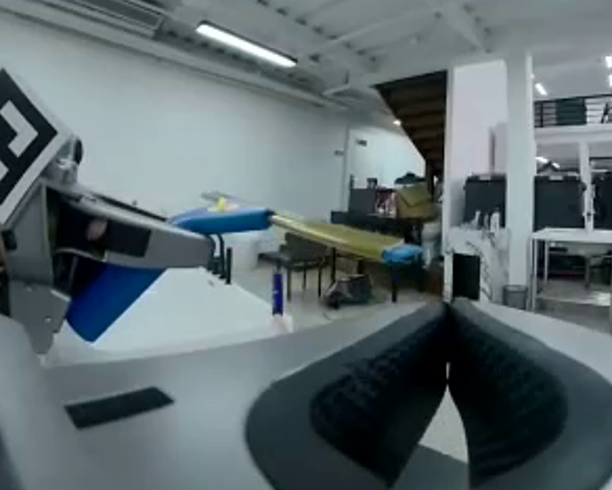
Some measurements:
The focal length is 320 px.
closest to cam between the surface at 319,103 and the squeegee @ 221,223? The closer one is the squeegee @ 221,223.
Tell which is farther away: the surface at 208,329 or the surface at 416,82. Farther: the surface at 416,82
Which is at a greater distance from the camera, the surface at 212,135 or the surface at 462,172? Looks like the surface at 212,135.
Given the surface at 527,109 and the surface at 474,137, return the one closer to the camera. Looks like the surface at 527,109.
